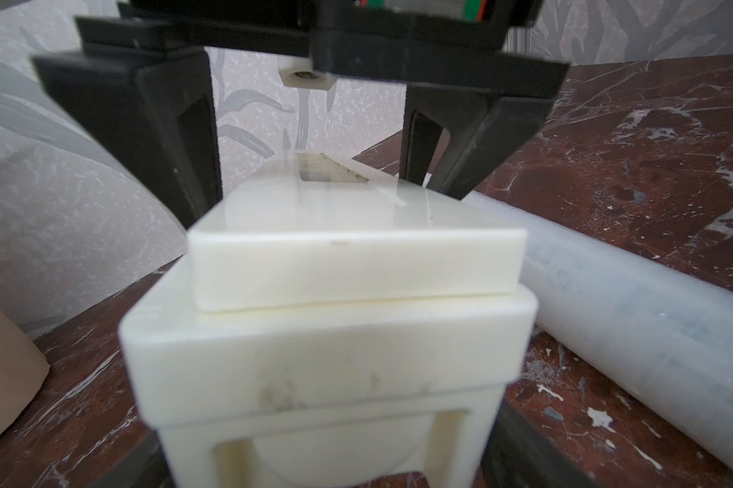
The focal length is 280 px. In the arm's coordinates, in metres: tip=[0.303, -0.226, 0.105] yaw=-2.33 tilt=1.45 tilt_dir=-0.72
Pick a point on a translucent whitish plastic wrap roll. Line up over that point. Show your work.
Translucent whitish plastic wrap roll: pixel (643, 320)
Spot straight below the gripper: (345, 400)
Error right in the picture ≈ 0.130 m
Error up in the picture ≈ 0.035 m
Picture right, in the arm's axes = (cos(yaw), sin(yaw)) = (cos(-2.33), sin(-2.33)) = (-0.688, -0.725)
Picture up, in the arm's axes = (-sin(yaw), cos(yaw)) = (0.725, -0.688)
Move = error right × picture right + error up × picture up = 0.130 × (-0.688, -0.725) + 0.035 × (0.725, -0.688) = (-0.064, -0.118) m
Target = tip + move = (0.303, -0.226) + (-0.064, -0.118) = (0.239, -0.344) m
Length of the move = √((-0.064)² + (-0.118)²) = 0.134 m
Lined up already (within 0.02 m)? 0.134 ≥ 0.02, so no
